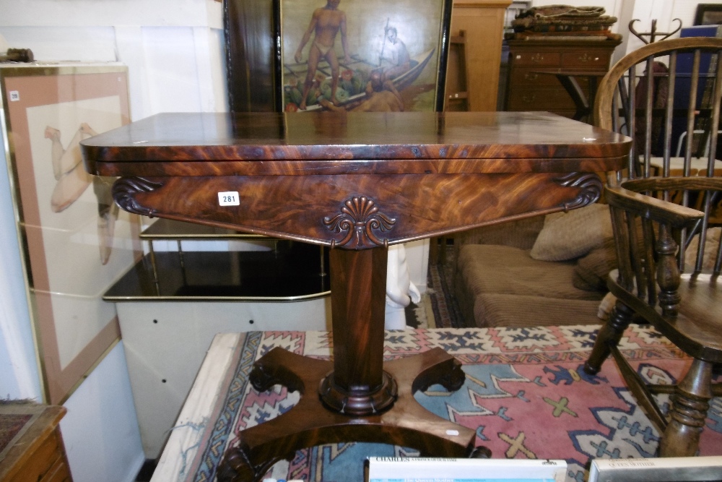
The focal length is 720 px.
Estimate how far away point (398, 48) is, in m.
2.294
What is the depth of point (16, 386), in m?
1.521
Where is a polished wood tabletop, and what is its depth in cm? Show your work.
Position in the image: (354, 160)
Edges: (90, 168), (619, 164)
Span in the image = √((619 - 90)² + (168 - 164)²) = 529 px
Actual span ≈ 91.8 cm
Distance from the camera = focal length · actual span / span in the image = 720 · 91.8 / 529 = 124.9 cm
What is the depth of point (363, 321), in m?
1.414
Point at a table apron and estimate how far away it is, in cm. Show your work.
Position in the image: (358, 201)
Edges: (120, 205), (596, 198)
Span in the image = √((596 - 120)² + (205 - 198)²) = 476 px
Actual span ≈ 83.3 cm
Distance from the camera = focal length · actual span / span in the image = 720 · 83.3 / 476 = 126.0 cm
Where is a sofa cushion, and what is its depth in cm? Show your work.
Position in the image: (515, 273)
Edges: (458, 261), (601, 295)
Span in the image = √((601 - 458)² + (295 - 261)²) = 147 px
Actual span ≈ 51.6 cm
Distance from the camera = focal length · actual span / span in the image = 720 · 51.6 / 147 = 252.7 cm
